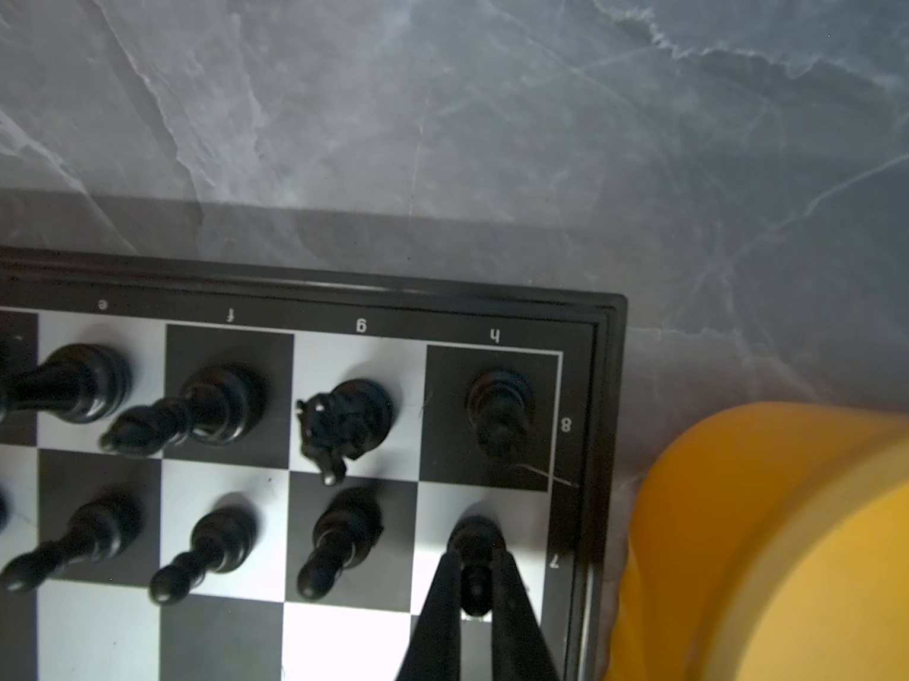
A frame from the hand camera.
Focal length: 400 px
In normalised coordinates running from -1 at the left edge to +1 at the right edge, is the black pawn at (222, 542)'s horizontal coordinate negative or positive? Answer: negative
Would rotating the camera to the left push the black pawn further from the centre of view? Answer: no
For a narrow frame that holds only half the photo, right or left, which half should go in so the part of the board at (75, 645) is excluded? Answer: right
